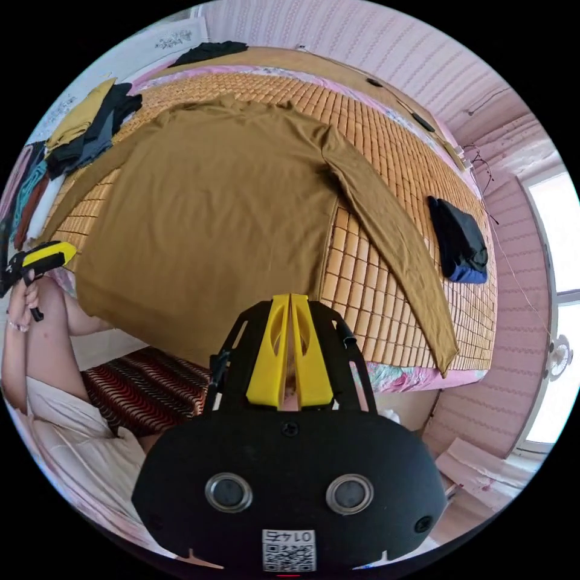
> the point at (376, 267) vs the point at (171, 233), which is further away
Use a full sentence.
Between the point at (376, 267) and the point at (171, 233), the more distant from the lens is the point at (376, 267).
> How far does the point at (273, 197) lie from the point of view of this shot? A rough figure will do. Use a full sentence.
From where the picture was taken, the point at (273, 197) is about 269 mm away.
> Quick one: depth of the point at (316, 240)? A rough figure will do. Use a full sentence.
From the viewpoint of this photo, the point at (316, 240) is 277 mm away.
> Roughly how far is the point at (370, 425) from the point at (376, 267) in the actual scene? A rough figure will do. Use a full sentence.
The segment joining the point at (370, 425) and the point at (376, 267) has a length of 307 mm.
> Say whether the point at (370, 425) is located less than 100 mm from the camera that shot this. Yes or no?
yes
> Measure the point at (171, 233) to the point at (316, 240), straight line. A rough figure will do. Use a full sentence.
The direct distance between the point at (171, 233) and the point at (316, 240) works out to 251 mm.
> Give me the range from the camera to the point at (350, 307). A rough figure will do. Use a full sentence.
From the viewpoint of this photo, the point at (350, 307) is 282 mm away.
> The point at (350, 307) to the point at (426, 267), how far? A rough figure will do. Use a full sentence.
The estimated distance from the point at (426, 267) to the point at (350, 307) is 239 mm.
